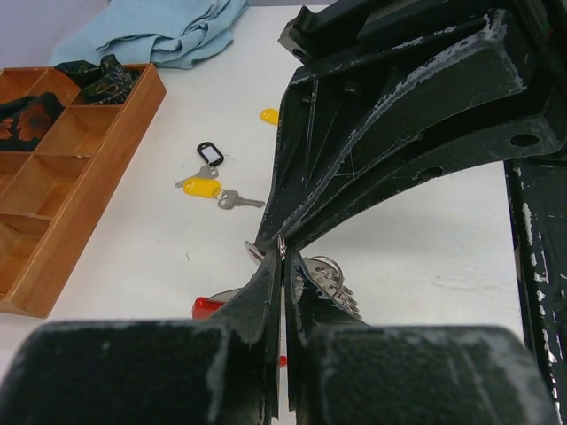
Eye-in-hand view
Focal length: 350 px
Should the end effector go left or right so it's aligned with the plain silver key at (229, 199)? For the plain silver key at (229, 199), it's left.
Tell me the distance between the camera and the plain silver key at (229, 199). Close to 38.5 cm.
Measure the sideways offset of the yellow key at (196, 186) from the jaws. I'd say 10.3 cm to the left.
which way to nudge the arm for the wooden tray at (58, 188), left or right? I'd say left.
